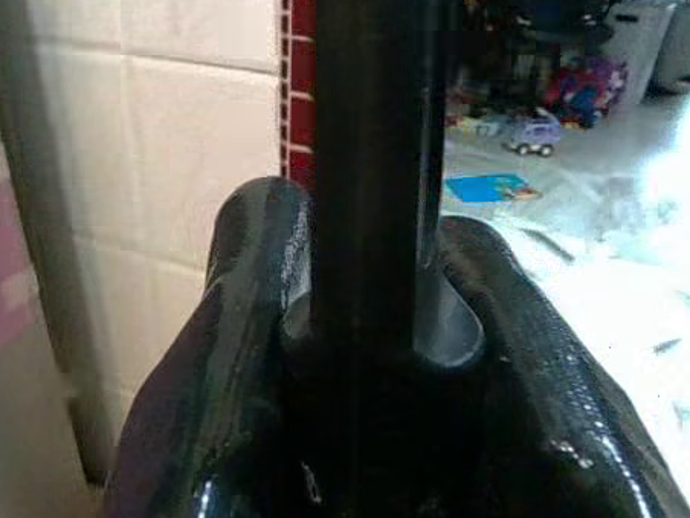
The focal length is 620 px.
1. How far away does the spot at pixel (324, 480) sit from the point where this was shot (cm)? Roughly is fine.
Roughly 7 cm from the viewpoint.
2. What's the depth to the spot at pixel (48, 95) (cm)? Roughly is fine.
The spot at pixel (48, 95) sits about 67 cm away.
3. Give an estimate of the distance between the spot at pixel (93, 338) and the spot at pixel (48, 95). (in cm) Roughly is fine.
That's roughly 34 cm.
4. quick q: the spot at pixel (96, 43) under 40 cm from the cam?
No
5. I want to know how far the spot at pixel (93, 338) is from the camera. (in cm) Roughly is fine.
Roughly 84 cm from the viewpoint.
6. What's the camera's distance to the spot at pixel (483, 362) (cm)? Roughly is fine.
It's 6 cm away.
